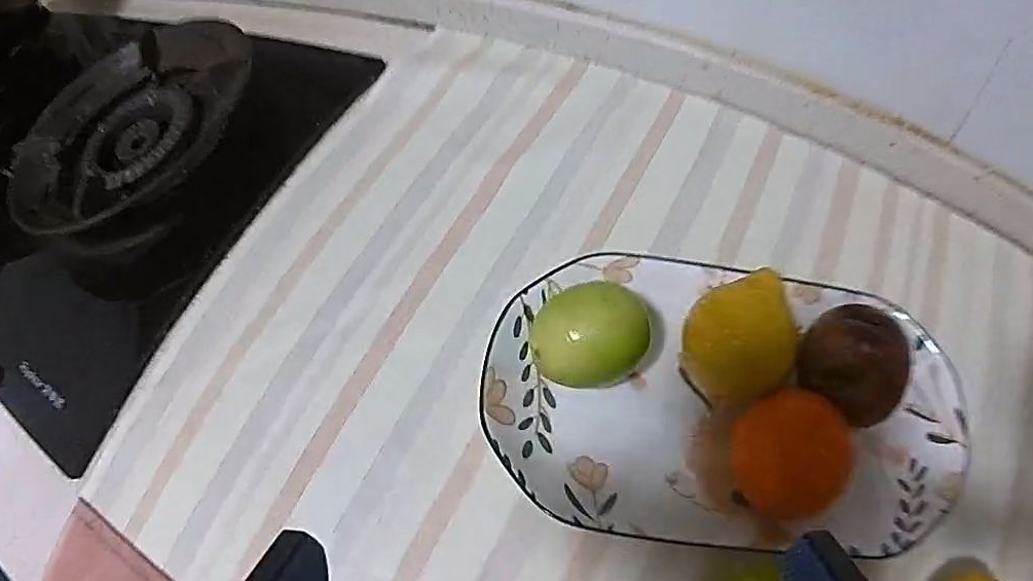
### Nudging the yellow fruit at (739, 340) so it sits nearer the image's vertical centre line means moving it which way, right or left?
left

### To move the yellow fruit at (739, 340) toward the frame edge it is already nearest, should the wrist yaw left or right?
left

